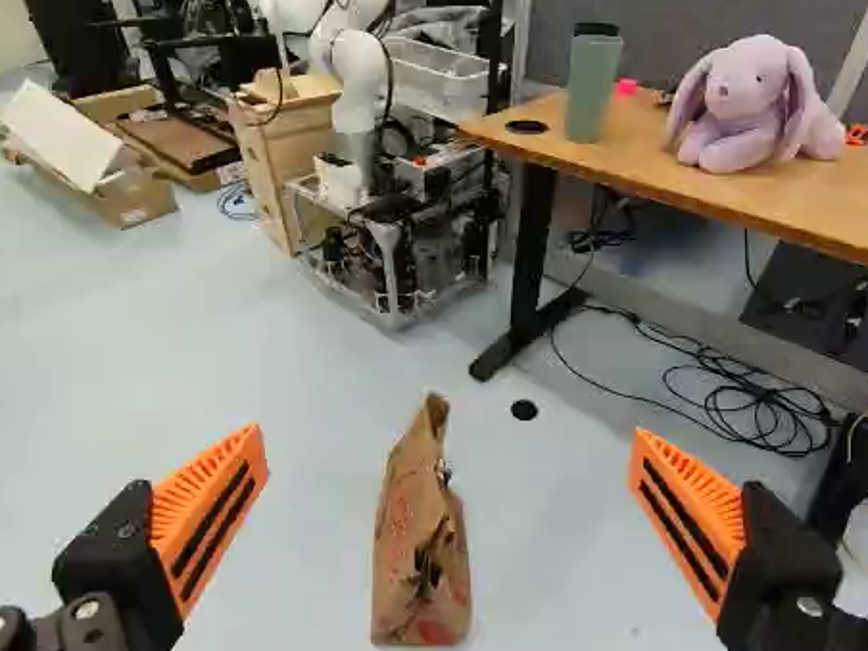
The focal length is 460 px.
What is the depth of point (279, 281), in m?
1.74
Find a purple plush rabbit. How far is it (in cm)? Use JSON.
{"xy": [751, 106], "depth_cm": 70.5}
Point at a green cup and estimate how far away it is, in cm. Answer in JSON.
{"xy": [590, 81], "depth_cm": 82.8}
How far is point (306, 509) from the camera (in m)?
1.05
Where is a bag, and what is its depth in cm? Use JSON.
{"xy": [421, 540], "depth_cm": 69.8}
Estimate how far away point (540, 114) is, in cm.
103.8
